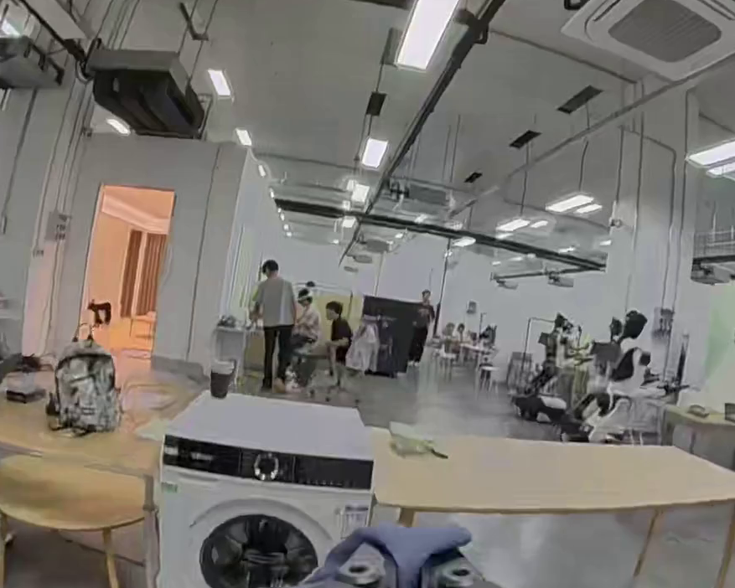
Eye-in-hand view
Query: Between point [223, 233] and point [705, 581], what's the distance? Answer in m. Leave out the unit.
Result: 6.170
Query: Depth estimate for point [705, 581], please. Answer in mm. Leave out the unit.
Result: 1933
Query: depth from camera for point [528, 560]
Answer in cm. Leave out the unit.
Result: 234.7
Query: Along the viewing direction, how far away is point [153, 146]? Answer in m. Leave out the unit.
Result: 5.928
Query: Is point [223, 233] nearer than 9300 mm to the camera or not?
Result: yes
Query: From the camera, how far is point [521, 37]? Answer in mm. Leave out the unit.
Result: 5652
